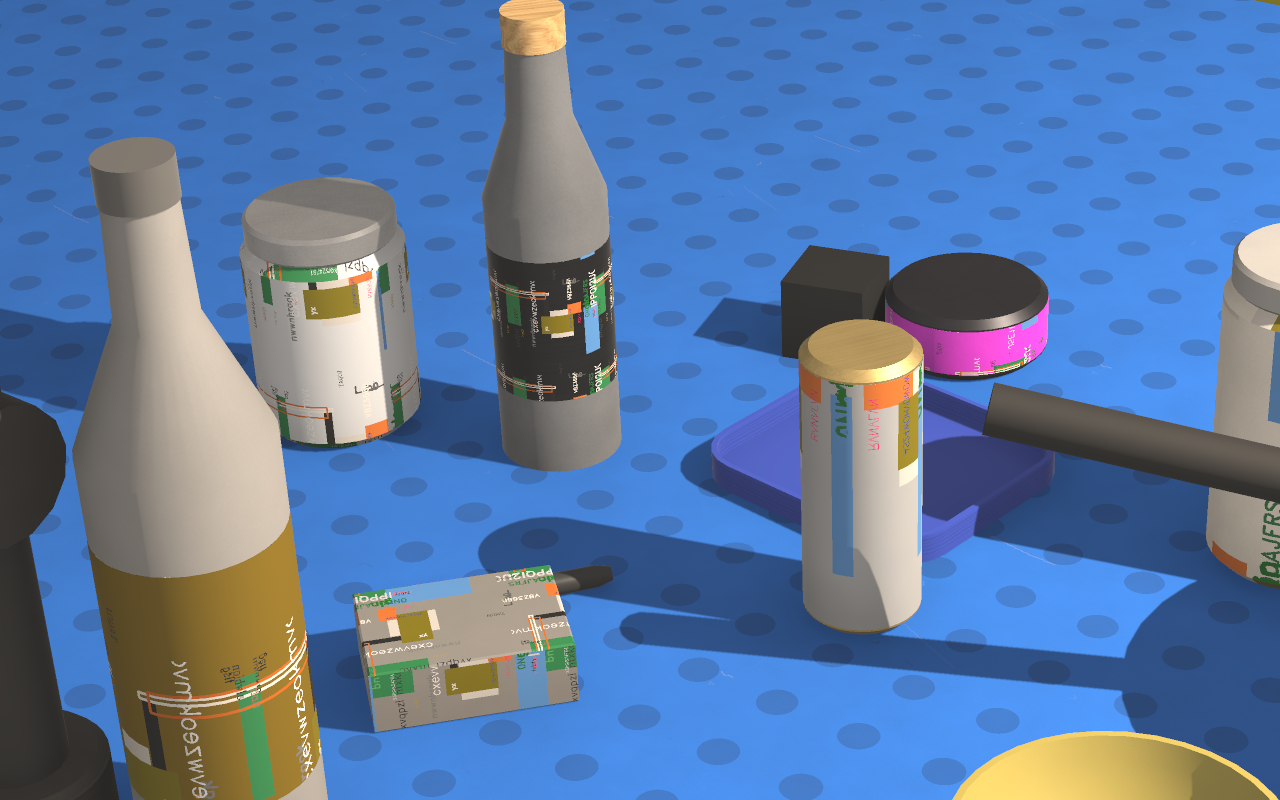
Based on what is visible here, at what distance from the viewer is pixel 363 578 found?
4.028ft

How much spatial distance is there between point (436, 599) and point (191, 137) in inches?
24.24

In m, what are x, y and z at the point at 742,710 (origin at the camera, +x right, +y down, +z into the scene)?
(0.044, 0.132, 1.125)

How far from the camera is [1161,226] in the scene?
4.945 ft

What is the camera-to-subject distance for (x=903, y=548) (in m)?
1.150

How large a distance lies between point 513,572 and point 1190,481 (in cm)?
30.2

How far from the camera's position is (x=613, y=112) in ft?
5.526

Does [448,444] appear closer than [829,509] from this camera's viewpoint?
No

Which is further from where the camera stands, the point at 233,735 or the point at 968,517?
the point at 968,517

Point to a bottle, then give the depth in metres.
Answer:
(188, 521), 0.950 metres

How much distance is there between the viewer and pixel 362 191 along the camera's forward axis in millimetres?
1320

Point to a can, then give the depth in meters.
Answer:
[861,475], 1.124 meters

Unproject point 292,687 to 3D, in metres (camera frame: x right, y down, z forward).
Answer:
(-0.133, 0.110, 1.010)

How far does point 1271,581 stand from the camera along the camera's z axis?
1179mm

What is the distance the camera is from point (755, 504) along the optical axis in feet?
4.160

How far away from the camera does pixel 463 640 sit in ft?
3.698

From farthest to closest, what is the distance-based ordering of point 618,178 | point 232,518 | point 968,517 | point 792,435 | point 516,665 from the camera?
point 618,178 > point 792,435 > point 968,517 > point 516,665 > point 232,518

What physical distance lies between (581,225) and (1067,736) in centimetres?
35.7

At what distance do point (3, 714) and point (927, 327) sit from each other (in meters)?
0.536
